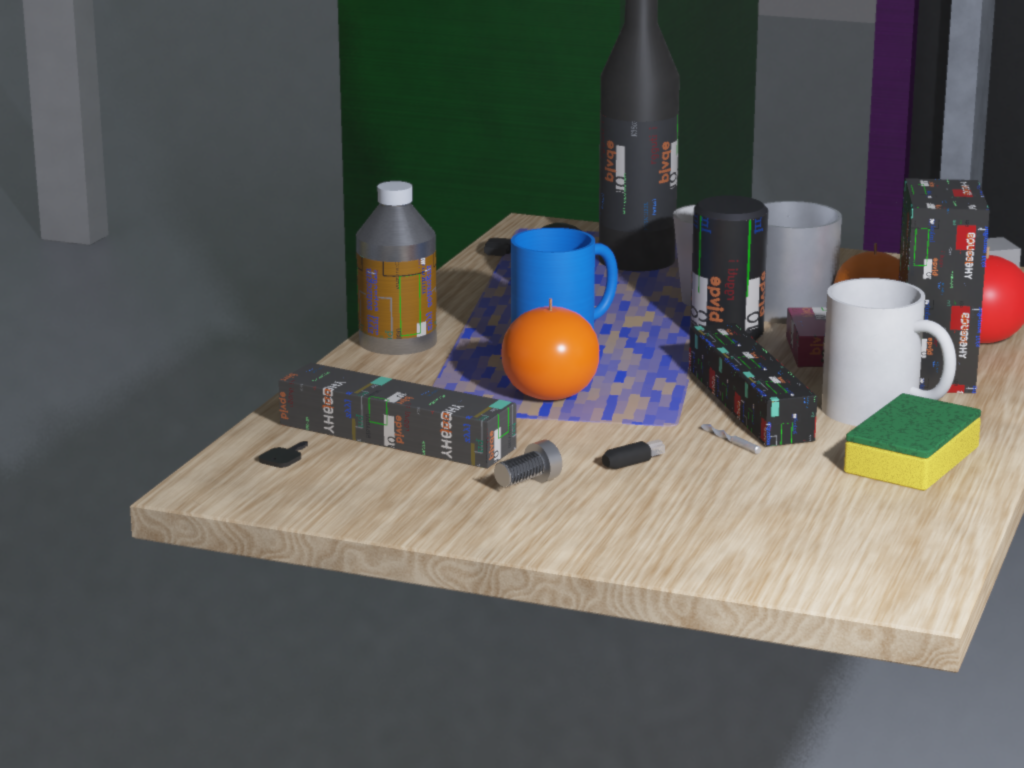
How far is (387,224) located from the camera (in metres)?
2.008

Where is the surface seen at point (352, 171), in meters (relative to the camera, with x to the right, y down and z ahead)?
(-0.257, -0.342, 3.709)

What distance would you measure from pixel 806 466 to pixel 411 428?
0.311m

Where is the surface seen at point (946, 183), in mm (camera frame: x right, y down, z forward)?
(369, -170, 1960)

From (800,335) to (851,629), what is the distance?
0.488 meters

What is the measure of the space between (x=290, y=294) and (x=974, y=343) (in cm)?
250.6

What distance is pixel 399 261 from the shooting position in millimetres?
2007

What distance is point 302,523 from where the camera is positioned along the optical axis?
170.0cm

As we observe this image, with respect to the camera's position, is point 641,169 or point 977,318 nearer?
point 977,318

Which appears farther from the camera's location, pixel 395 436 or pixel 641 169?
pixel 641 169

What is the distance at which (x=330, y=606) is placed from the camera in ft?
10.107

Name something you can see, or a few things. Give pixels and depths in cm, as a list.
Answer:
- box (753,384): 185.2 cm
- bottle (396,276): 201.1 cm

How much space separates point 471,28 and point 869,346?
1813mm

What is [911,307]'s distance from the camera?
184.6cm

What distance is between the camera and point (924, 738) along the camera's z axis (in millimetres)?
2747

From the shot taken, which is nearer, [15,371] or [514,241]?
[514,241]

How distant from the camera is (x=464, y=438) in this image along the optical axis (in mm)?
1796

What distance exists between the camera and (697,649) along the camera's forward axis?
9.719ft
